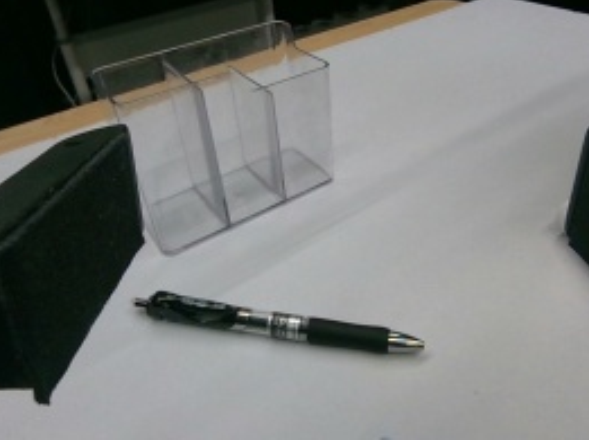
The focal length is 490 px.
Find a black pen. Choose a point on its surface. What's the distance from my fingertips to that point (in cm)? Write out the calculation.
Where the fingertips would meet: at (364, 178), depth ≈ 11.2 cm
Black pen: at (278, 326), depth ≈ 23.8 cm
Ahead = object depth - fingertip depth = 23.8 - 11.2 = 12.6 cm
Right of the fingertips ≈ -3.0 cm
Down from the fingertips ≈ 7.4 cm
Total distance = √(ahead² + right² + down²) = √(12.6² + (-3.0)² + 7.4²) = 14.9 cm
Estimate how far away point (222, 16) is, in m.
1.928
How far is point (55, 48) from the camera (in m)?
1.726
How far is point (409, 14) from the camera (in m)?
0.715
